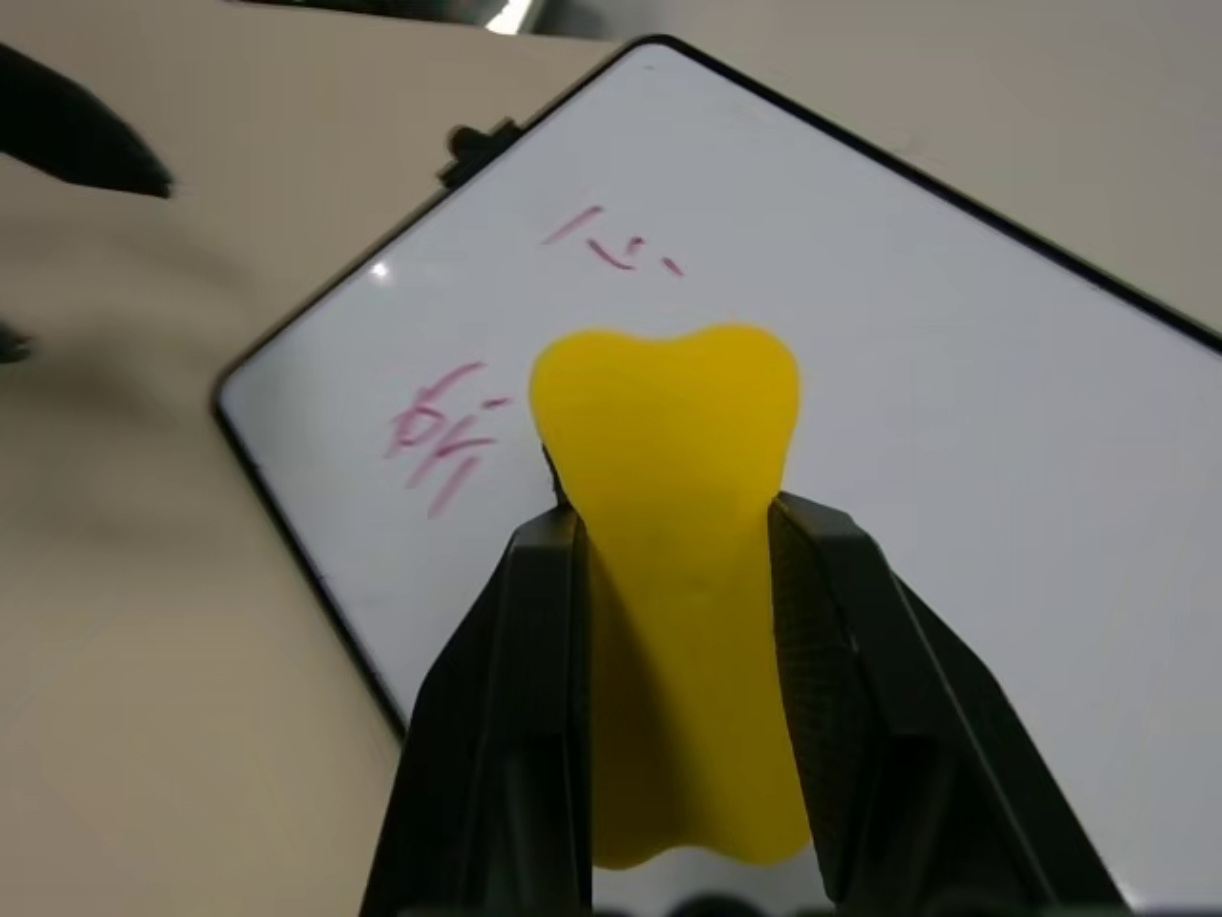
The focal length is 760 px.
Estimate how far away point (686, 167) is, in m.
0.22
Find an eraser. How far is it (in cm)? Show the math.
Location: (673, 575)
Endpoints: (661, 339), (681, 845)
Span in pixels = sqrt((681 - 661)**2 + (845 - 339)**2) = 506 px
Physical span ~ 6.2 cm
Depth = focal length * physical span / span in pixels = 760 * 6.2 / 506 = 9.3 cm
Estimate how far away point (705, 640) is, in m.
0.09
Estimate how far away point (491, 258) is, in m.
0.22
